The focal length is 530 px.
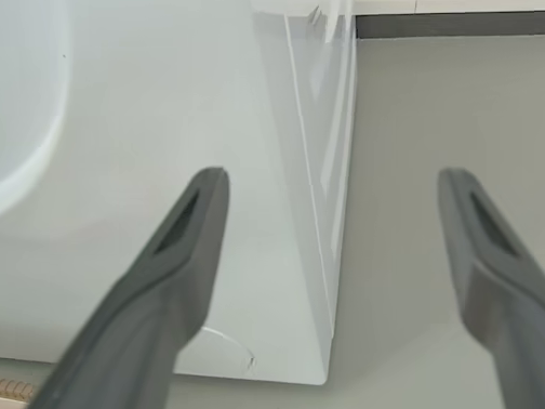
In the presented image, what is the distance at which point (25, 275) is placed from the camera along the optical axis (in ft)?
1.307

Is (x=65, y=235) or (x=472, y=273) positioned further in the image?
(x=65, y=235)

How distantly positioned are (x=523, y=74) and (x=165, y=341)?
794mm

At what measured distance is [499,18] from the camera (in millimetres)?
789

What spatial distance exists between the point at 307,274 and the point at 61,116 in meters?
0.177

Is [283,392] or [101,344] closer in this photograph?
[101,344]

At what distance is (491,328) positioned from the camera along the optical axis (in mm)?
85

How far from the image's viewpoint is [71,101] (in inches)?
9.98

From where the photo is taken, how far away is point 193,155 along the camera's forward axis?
26.9 cm

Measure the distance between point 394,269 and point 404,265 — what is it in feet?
0.043

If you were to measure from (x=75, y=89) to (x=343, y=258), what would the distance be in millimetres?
401

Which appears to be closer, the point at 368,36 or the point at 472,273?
the point at 472,273

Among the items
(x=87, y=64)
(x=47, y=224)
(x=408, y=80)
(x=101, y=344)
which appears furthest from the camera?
(x=408, y=80)

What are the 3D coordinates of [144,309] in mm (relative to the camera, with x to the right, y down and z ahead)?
(-18, 15, 81)

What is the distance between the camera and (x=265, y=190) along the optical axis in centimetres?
28.3

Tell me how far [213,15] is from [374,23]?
0.703 meters

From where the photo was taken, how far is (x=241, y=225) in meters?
0.309

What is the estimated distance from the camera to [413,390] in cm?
49.2

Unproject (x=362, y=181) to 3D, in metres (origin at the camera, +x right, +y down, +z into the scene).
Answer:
(0.112, -0.030, 0.662)

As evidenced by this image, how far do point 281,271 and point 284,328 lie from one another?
0.078 m

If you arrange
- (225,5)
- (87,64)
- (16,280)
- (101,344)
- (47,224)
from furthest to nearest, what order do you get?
(16,280), (47,224), (87,64), (225,5), (101,344)

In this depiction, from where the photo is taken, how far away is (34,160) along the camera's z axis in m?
0.305

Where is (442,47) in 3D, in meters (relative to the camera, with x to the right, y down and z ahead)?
(0.270, -0.252, 0.817)
